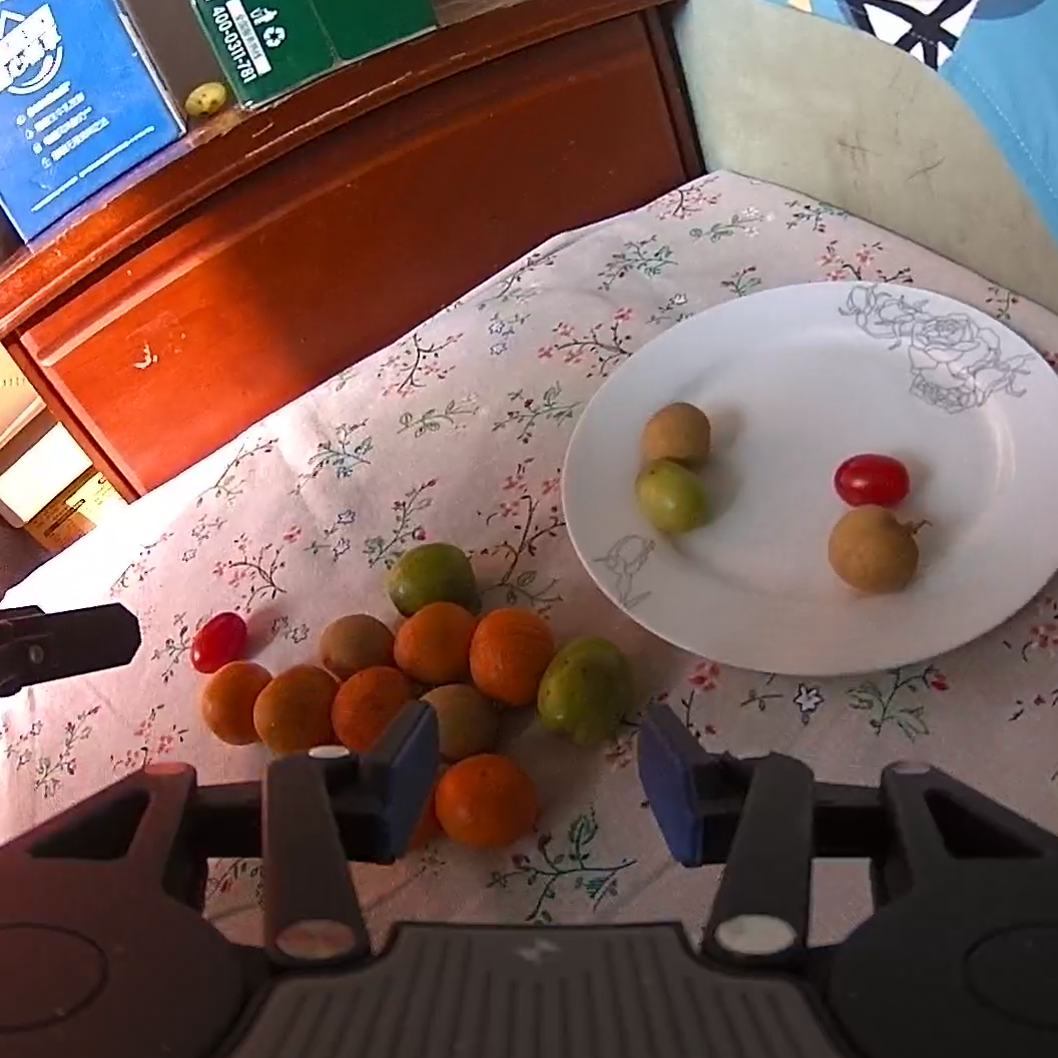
What's the grasp width for the orange near (514, 646)? -> 26 mm.
What is the distance between the camera and the plate? -> 297 mm.
